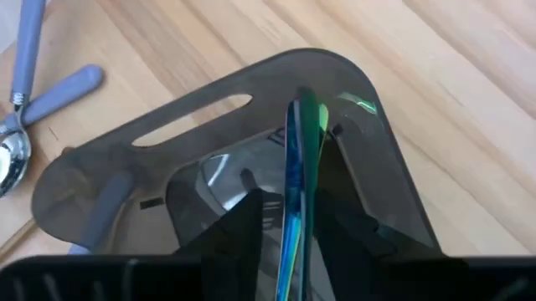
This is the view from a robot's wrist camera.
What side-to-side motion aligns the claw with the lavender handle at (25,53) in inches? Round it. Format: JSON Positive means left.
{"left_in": 7}

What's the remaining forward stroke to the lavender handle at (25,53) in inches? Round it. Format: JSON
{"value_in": 4}

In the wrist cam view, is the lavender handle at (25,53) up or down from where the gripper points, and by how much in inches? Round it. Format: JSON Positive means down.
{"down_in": -2}

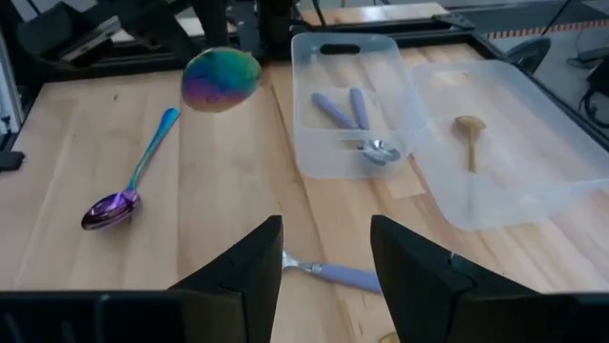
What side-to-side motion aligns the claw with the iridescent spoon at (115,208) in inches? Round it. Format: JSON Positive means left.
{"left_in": 8}

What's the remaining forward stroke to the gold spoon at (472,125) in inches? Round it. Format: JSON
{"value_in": 13}

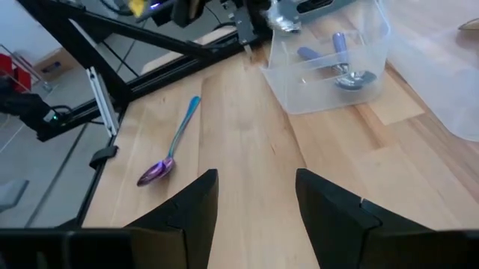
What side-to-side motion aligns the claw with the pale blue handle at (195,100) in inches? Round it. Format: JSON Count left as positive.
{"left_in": 4}

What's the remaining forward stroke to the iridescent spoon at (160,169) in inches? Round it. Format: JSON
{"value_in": 8}

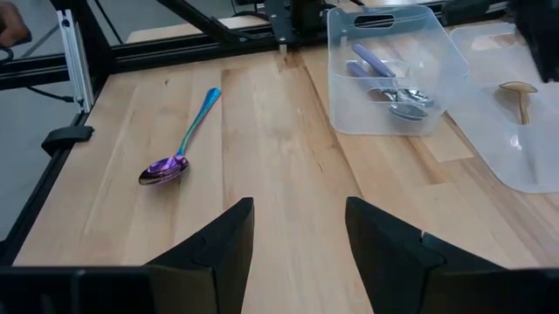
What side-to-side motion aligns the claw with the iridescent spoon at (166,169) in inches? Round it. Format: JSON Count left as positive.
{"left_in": 5}

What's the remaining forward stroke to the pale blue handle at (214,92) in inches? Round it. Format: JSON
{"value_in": 13}

